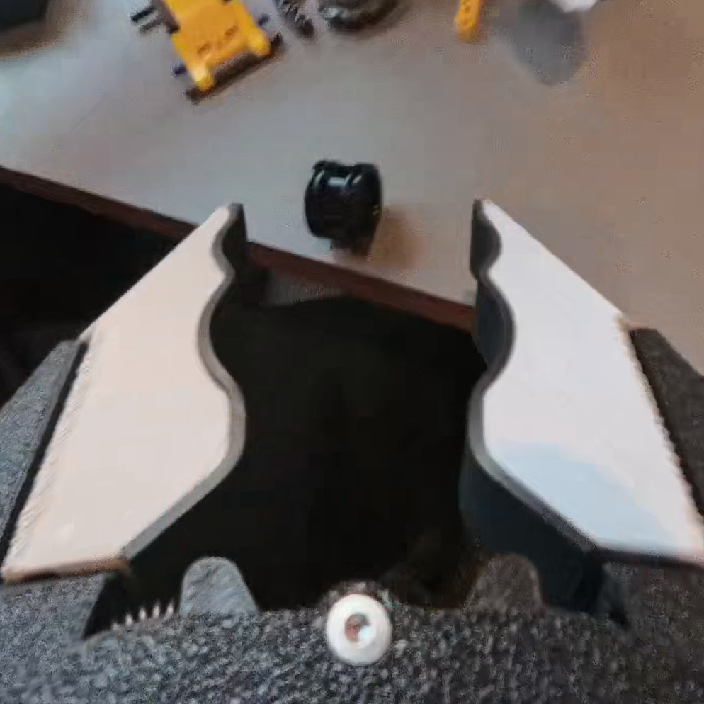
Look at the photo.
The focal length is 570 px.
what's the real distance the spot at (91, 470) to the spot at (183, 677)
0.03 m

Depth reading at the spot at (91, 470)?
0.07 m

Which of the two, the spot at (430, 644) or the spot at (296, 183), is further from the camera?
the spot at (296, 183)

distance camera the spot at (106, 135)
0.28 m

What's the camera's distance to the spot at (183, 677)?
0.05 m

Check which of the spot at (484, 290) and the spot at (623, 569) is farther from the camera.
the spot at (484, 290)

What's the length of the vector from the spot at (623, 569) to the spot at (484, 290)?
0.05 m

